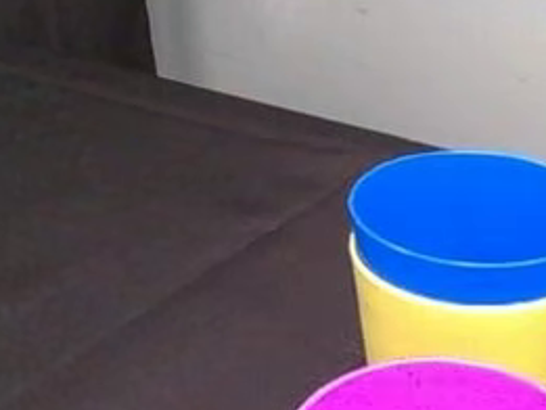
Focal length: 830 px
nearest to cam (the point at (306, 164)|the point at (266, 237)) ... point at (266, 237)
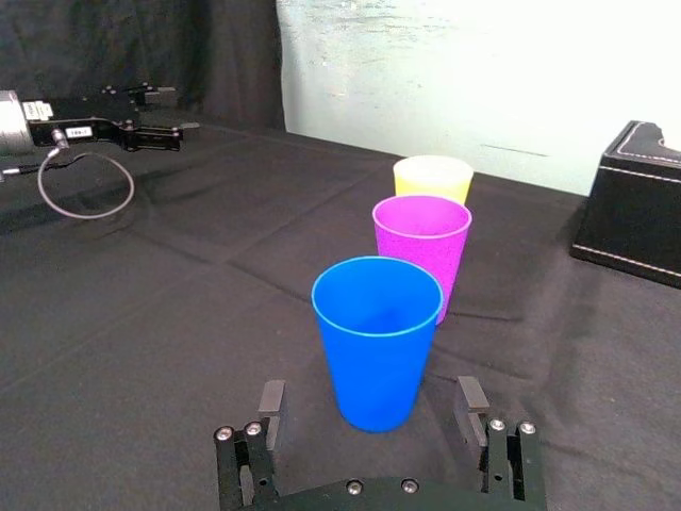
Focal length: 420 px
nearest to cam (the purple cup at (422, 250)|the point at (14, 342)) ... purple cup at (422, 250)
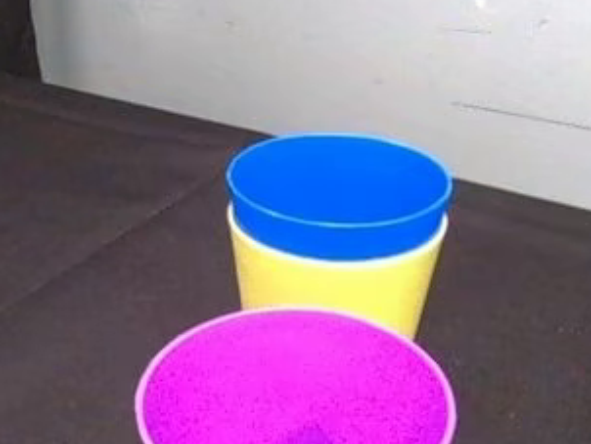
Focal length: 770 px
nearest to cam (the point at (55, 151)|the point at (501, 120)) ... point at (55, 151)
